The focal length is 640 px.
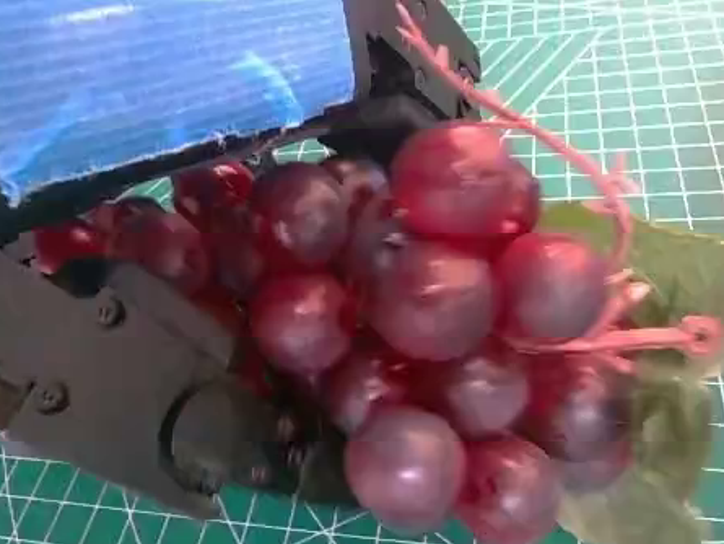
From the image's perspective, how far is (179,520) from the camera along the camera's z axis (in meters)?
0.131

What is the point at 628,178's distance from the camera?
0.171m

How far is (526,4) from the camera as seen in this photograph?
0.250 meters

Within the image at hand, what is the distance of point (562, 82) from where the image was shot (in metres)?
0.208

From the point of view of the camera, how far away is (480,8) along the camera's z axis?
255 mm

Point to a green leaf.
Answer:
[669,385]

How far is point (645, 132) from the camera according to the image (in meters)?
0.181

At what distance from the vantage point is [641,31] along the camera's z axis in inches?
8.56

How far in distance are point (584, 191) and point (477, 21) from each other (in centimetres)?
10.8

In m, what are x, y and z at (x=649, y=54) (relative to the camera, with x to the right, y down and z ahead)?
(0.093, -0.070, 0.207)

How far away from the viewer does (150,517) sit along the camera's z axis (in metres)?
0.133

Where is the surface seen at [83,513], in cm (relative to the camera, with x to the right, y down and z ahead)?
(-6.1, 5.3, 13.7)
